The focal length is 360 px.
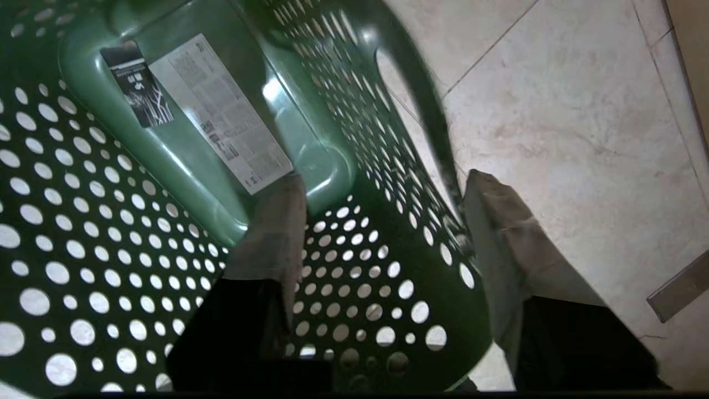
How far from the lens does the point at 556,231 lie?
0.681 meters

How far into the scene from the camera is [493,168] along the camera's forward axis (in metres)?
0.594

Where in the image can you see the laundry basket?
[167,221]
